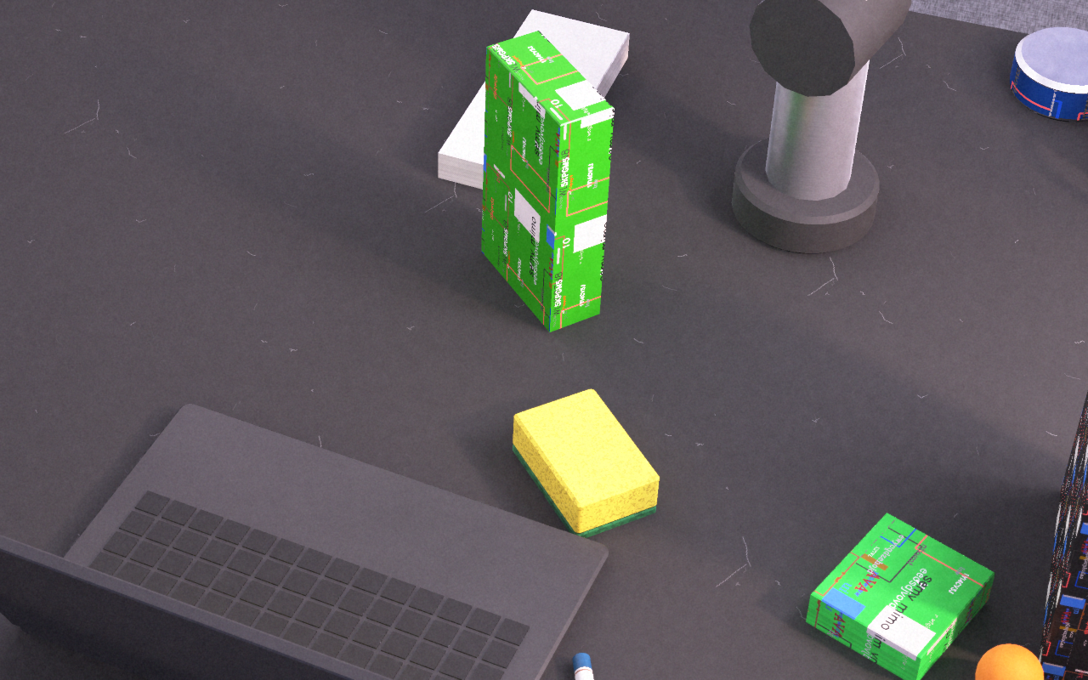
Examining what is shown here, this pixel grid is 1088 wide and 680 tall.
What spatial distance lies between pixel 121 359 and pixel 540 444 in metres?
0.302

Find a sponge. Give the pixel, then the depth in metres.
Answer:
[585, 464], 1.475 metres

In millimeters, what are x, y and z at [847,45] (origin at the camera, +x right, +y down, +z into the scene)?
(201, -196, 1552)

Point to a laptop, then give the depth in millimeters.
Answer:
(298, 569), 1430 millimeters

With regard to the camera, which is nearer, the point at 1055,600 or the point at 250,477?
the point at 1055,600

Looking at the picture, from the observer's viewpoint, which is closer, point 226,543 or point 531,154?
point 226,543

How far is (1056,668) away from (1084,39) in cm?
62.5

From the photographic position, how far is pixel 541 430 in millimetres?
1496

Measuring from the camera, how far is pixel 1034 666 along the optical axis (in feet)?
4.479

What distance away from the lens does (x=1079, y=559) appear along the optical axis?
1.331 metres

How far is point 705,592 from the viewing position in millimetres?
1445

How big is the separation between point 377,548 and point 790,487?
0.896 ft

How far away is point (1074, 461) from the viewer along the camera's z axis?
4.741 feet

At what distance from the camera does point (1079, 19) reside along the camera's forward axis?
3.498 metres

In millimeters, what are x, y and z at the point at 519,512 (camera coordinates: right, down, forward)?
(-15, 110, 1488)

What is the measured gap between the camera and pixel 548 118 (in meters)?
1.501

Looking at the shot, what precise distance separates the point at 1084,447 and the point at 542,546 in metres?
0.335

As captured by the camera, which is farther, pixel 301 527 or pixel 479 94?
pixel 479 94

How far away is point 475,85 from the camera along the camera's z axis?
181.7 cm
